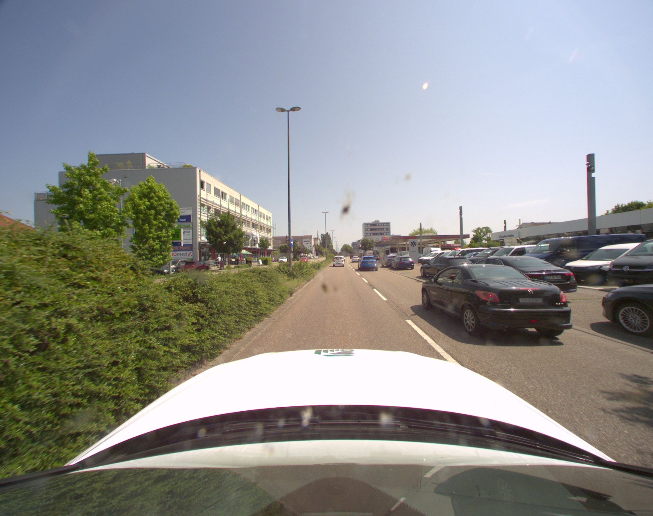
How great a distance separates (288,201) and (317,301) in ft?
25.4

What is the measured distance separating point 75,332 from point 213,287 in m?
2.00

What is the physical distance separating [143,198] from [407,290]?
19.3m

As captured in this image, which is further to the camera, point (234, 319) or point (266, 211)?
point (266, 211)

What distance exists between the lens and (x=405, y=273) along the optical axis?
21.8 m

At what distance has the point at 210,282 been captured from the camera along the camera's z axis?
12.3 ft

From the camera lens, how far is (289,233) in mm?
14394

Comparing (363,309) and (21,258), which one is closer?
(21,258)

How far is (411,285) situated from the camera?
13.3 meters

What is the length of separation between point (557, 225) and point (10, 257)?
3728 centimetres

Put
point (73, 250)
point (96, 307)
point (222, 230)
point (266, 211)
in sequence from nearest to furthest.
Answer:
point (96, 307) → point (73, 250) → point (222, 230) → point (266, 211)

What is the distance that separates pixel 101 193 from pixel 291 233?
10.9 metres

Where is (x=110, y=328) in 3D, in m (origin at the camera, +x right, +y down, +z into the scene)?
(-1.91, 0.62, 2.12)

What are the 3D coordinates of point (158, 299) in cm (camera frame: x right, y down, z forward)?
(-189, 46, 268)

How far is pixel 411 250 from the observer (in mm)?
36803

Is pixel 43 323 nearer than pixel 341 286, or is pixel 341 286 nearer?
pixel 43 323

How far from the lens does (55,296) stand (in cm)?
173

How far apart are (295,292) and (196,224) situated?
99.6ft

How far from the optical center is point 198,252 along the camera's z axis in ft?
114

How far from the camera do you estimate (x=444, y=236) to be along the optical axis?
6011 cm

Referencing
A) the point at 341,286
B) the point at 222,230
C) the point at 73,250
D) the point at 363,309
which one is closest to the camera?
the point at 73,250

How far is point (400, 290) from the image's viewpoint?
1119 centimetres

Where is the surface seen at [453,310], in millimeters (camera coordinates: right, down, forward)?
(2726, 1181, 5426)
